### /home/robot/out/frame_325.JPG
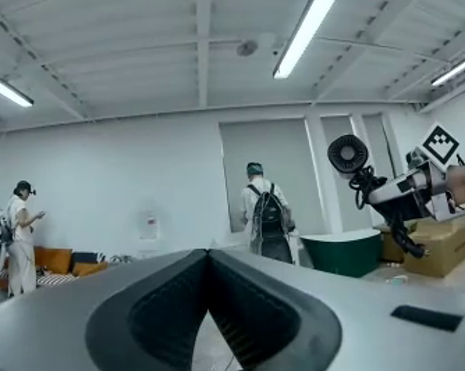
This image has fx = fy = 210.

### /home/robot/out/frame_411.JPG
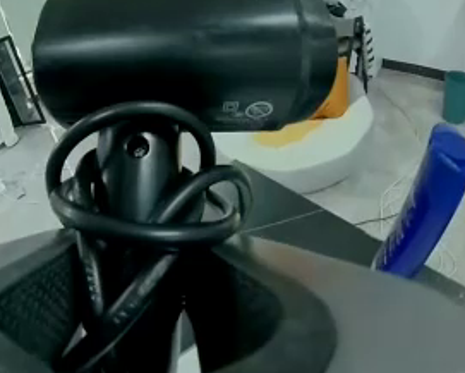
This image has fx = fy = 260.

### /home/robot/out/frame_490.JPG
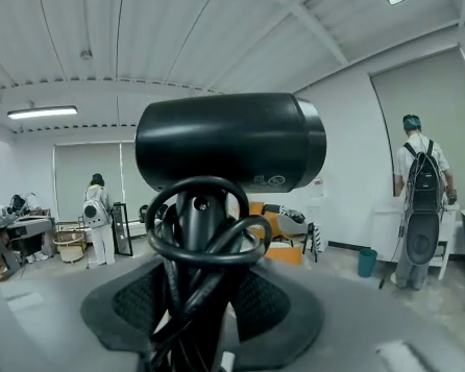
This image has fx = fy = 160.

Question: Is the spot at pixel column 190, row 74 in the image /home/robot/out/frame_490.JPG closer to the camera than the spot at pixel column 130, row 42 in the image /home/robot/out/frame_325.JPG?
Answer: No

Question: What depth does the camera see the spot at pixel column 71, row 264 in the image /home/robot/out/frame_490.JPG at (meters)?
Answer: 1.86

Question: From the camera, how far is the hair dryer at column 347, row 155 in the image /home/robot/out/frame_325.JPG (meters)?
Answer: 0.36

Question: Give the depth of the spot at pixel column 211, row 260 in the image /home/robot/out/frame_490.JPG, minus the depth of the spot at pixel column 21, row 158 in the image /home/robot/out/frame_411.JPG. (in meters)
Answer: -1.76

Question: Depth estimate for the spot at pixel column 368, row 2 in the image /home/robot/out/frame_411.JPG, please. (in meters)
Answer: 1.86

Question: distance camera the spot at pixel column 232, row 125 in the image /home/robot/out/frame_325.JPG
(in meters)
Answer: 3.24

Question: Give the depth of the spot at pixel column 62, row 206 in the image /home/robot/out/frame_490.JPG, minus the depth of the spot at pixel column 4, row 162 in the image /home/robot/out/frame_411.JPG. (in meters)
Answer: 0.71

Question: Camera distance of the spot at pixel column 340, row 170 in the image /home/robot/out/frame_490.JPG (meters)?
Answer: 2.29

